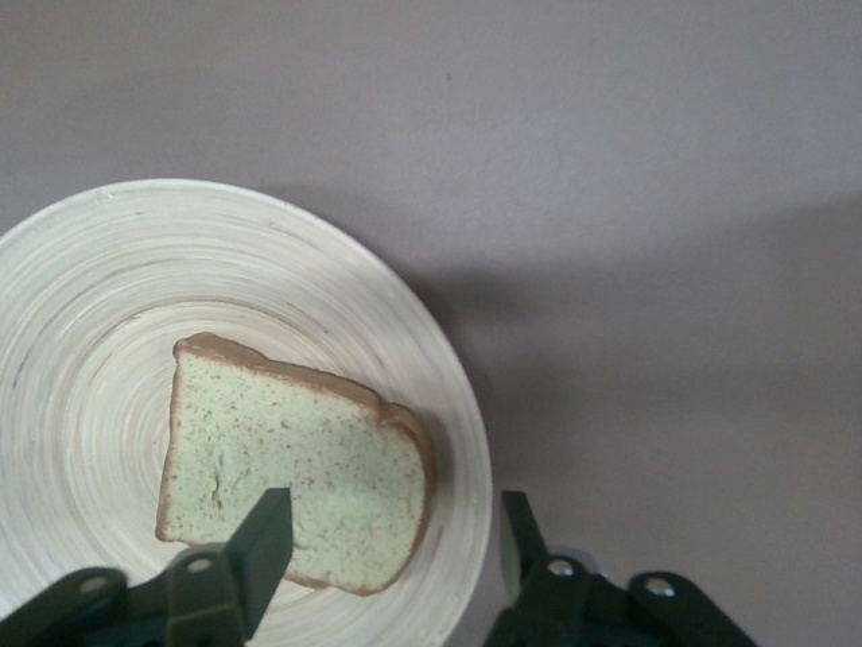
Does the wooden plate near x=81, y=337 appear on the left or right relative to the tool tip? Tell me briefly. Left, I think.
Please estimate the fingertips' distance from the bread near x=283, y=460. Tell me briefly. 11.7 cm away.
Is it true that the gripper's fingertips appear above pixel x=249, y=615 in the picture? Yes.
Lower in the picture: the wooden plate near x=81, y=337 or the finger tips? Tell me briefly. The finger tips are lower in the picture.
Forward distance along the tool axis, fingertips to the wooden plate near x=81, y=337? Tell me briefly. Approximately 10.9 cm.
